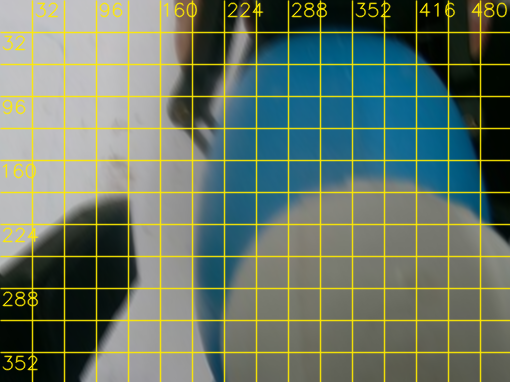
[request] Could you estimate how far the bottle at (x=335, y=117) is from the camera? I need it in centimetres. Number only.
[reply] 5.9
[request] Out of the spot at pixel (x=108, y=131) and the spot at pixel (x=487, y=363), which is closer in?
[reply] spot at pixel (x=487, y=363)
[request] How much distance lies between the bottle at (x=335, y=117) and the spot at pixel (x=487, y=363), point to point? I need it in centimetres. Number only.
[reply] 3.8
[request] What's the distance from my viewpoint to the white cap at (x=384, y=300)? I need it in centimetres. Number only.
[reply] 4.7
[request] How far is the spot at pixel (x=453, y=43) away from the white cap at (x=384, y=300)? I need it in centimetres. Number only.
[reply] 8.3
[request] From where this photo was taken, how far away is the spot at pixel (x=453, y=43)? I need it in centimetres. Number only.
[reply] 9.9
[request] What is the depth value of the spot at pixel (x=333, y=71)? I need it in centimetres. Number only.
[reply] 6.4
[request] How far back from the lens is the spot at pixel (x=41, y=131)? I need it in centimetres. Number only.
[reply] 35.7
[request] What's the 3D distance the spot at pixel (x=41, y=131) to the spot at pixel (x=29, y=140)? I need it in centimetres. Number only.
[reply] 1.4
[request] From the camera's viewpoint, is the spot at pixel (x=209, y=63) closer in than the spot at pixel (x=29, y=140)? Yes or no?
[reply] yes
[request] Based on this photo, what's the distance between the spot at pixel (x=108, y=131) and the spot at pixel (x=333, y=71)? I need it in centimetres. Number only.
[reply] 32.9
